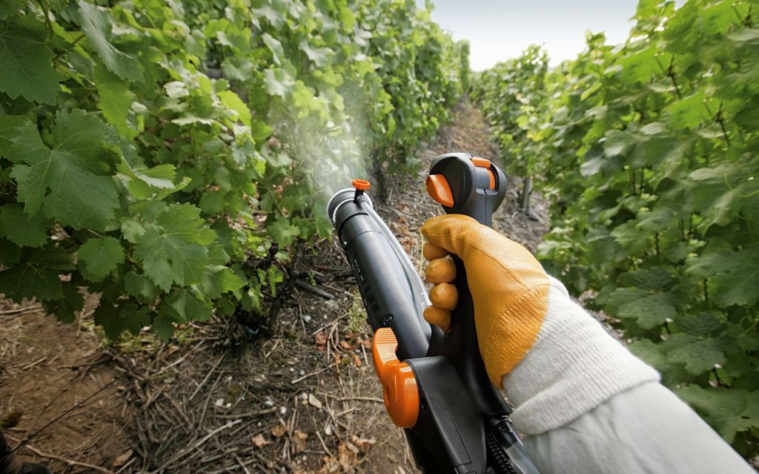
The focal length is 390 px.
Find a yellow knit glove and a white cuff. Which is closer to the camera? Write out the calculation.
Yellow knit glove: at (488, 287), depth ≈ 32.4 cm
White cuff: at (569, 369), depth ≈ 25.5 cm
Comparison: 25.5 < 32.4
Closer: white cuff
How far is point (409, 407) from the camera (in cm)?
33.8
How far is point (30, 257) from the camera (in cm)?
40.4
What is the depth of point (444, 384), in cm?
35.0
